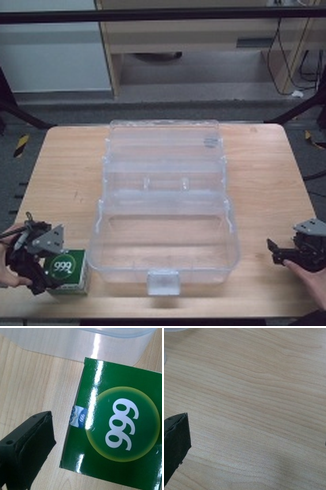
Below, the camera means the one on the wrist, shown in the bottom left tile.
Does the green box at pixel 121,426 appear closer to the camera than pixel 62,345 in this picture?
yes
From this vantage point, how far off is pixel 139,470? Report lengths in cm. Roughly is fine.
10 centimetres
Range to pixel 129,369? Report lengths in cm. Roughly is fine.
10 centimetres
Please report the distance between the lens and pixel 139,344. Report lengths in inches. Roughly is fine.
4 inches
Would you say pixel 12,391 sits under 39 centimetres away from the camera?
yes
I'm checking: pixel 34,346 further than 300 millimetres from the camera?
no
